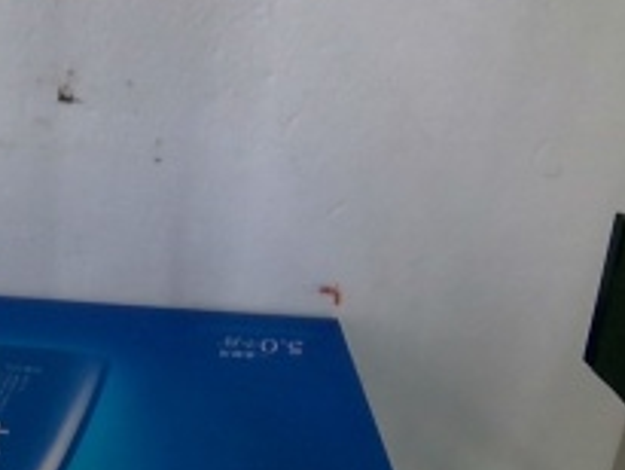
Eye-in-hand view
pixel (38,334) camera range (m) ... 0.239
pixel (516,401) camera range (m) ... 0.319
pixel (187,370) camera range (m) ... 0.231
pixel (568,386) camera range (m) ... 0.320
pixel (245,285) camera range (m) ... 0.280
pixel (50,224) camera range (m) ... 0.258
